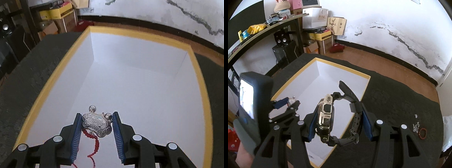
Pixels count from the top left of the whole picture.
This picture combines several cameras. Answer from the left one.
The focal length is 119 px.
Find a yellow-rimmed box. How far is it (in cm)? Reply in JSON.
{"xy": [134, 38], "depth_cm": 23.5}
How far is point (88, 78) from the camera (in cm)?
29.2
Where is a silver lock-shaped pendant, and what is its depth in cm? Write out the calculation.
Position in the image: (96, 124)
Opposite edges: (91, 134), (102, 112)
Apparent size = sqrt((102 - 91)^2 + (134 - 112)^2) = 25 px
True size: about 2.5 cm
Depth = focal length * true size / apparent size = 119 * 2.5 / 25 = 11.9 cm
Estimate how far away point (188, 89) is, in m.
0.189
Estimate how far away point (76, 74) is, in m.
0.238
